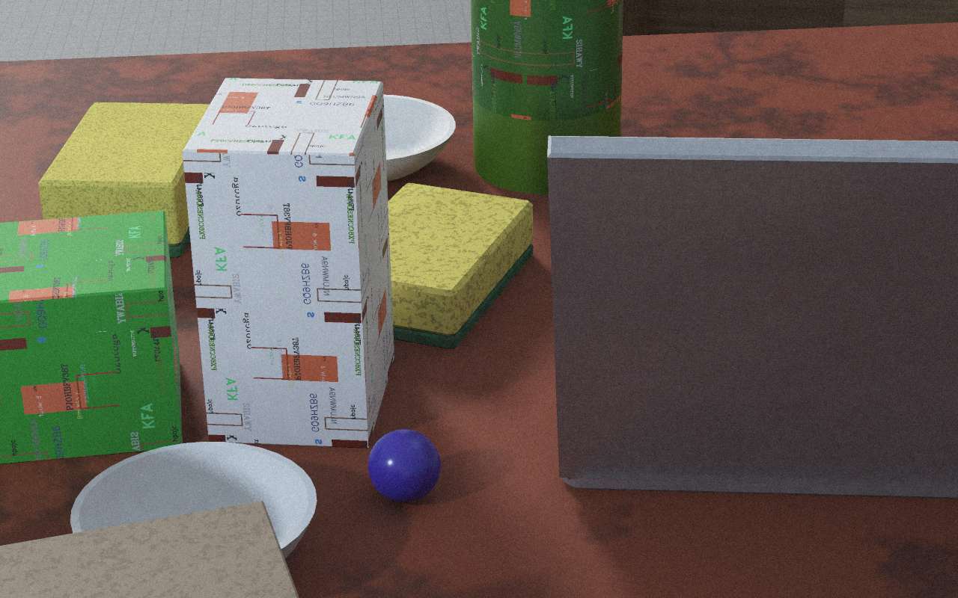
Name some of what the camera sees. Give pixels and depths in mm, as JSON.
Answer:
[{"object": "ball", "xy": [404, 466], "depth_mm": 753}]

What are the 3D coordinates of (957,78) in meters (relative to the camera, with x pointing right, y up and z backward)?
(0.272, 0.125, -1.148)

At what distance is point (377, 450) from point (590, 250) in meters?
0.160

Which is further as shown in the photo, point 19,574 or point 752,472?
point 752,472

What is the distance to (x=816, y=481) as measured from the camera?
762 mm

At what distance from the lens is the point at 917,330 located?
667 mm

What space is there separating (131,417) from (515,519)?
160mm

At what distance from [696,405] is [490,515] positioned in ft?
0.312

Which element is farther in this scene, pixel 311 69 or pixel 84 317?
pixel 311 69

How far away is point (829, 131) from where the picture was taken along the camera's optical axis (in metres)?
1.083

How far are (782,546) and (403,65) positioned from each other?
1.709 ft

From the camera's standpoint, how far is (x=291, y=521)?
0.734m

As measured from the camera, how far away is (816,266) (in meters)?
0.638

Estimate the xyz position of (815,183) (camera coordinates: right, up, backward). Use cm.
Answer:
(10.0, 3.4, -60.0)

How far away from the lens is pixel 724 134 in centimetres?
108.2

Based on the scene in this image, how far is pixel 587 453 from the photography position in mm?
753

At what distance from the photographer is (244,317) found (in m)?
0.782

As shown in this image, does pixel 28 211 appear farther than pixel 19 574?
Yes
